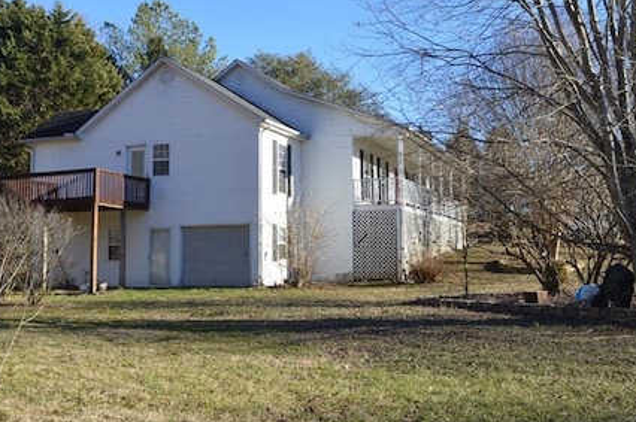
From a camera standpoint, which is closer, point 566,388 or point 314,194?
point 566,388

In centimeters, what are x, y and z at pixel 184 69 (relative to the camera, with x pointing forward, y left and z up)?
(2227, 419, 444)

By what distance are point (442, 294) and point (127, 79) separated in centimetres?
2950

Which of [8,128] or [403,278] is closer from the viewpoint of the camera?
[403,278]

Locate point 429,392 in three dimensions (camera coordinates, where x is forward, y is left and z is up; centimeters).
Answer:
(689, -106, -174)

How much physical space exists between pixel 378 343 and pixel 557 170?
16.7 feet

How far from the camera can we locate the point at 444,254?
29913 mm

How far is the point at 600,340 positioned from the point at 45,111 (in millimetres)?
28528

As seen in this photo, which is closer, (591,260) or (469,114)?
(469,114)

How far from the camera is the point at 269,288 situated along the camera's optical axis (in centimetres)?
2086

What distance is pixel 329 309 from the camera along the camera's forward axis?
14.6 metres

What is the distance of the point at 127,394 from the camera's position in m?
6.68

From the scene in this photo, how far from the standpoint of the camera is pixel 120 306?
51.8ft

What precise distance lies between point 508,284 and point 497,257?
25.8 feet

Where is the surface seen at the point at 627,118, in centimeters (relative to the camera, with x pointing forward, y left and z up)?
(1119, -474, 142)

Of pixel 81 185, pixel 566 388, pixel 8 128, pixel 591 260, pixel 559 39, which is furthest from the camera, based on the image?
pixel 8 128

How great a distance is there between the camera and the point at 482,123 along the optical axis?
12.6m

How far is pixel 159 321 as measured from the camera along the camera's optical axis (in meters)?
12.8

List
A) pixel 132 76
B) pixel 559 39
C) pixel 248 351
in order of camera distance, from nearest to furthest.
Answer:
pixel 248 351
pixel 559 39
pixel 132 76

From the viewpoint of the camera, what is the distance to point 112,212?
23270 millimetres

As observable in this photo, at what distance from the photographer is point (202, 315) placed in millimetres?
13682

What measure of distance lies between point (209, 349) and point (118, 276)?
47.4 feet

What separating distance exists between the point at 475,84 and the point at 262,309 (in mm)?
6123
